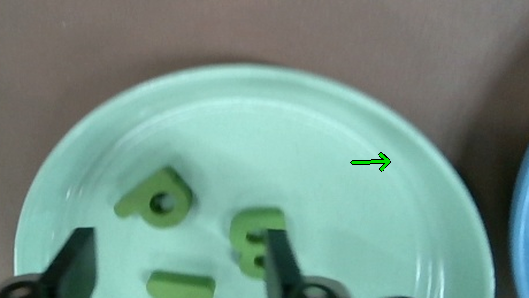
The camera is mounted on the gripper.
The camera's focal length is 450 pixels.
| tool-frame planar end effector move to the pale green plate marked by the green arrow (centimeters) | 8.4 to the right; 3.4 up |
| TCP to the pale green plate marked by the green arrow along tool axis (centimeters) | 2.0 |
